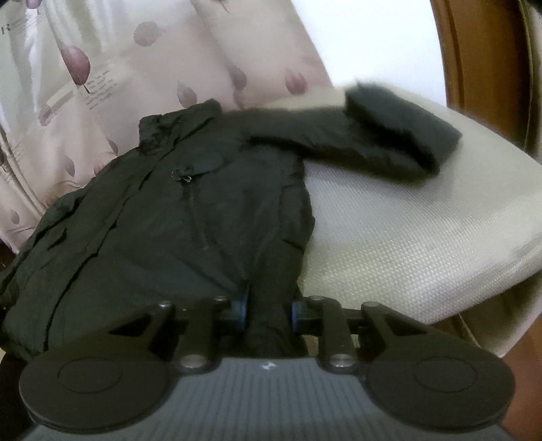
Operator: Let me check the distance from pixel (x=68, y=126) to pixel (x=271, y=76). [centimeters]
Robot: 67.3 cm
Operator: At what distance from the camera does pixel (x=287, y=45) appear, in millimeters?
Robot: 520 mm
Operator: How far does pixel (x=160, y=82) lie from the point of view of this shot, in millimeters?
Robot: 567 mm
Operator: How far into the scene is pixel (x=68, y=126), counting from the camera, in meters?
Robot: 0.602 m
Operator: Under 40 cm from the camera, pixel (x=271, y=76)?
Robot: no
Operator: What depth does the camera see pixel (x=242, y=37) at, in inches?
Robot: 19.2 in
